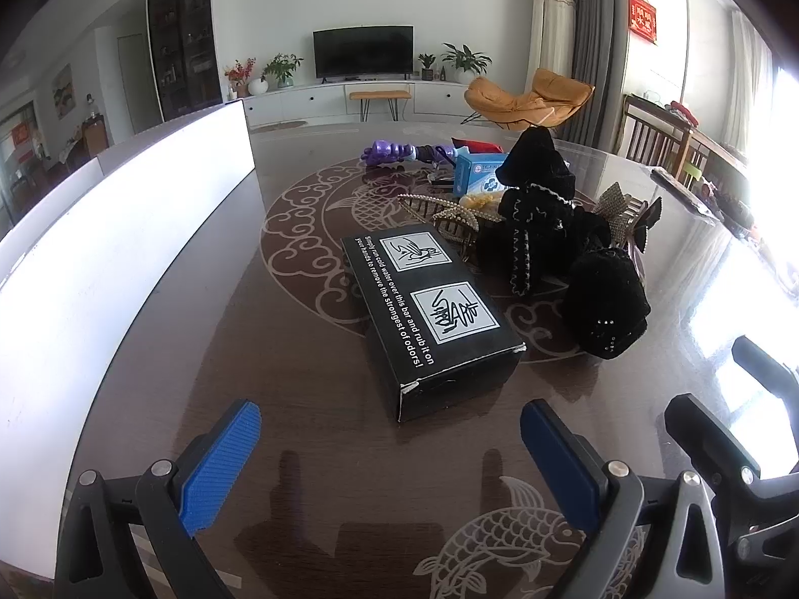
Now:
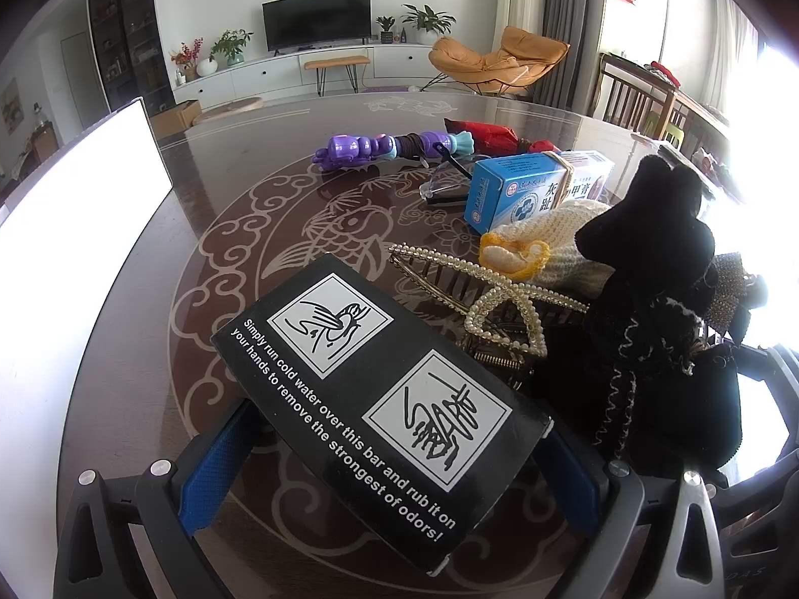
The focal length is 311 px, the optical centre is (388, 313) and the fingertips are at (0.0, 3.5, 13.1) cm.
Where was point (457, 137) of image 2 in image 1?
[459, 149]
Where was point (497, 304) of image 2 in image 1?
[453, 216]
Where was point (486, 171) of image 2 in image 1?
[462, 159]
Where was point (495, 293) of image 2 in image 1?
[451, 210]
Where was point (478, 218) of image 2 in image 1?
[459, 188]
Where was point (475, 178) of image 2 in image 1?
[457, 165]
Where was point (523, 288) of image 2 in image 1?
[470, 211]
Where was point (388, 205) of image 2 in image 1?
[407, 185]
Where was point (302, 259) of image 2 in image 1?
[351, 204]
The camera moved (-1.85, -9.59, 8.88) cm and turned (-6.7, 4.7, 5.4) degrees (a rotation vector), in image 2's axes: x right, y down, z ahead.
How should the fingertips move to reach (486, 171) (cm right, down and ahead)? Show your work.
In image 1: (462, 159)
Lens distortion: large, but it mostly cancels out here
With the camera's turn undone = (462, 159) rotated by (6.7, -4.7, -5.4) degrees = (422, 108)
Shift in x = 422 - 486 = -64 px
Pixels from centre = 422 - 388 = 34 px
Depth = (focal length * move right - pixels from centre * move ahead) / shift = (311 * (-1.85) - 34 * 8.88) / (-64) = (-575.35 - 301.92) / (-64) = -877.27 / (-64) = 13.7 cm
Right of the camera ~ 4.9 cm
Down from the camera ~ -7.0 cm
Offset = (right, down, depth) - fingertips = (4.9, -7.0, 13.7) - (0.0, 3.5, 13.1) = (4.9, -10.5, 0.6) cm
Between the fingers? no
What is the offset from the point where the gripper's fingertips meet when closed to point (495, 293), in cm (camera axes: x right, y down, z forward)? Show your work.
In image 1: (451, 210)
Lens distortion: too large to triangulate
Depth by eye ~ 11.5 cm
Right of the camera ~ 4.1 cm
Down from the camera ~ -0.8 cm
Offset = (right, down, depth) - fingertips = (4.1, -0.8, 11.5) - (0.0, 3.5, 13.1) = (4.1, -4.3, -1.6) cm
Between the fingers? no
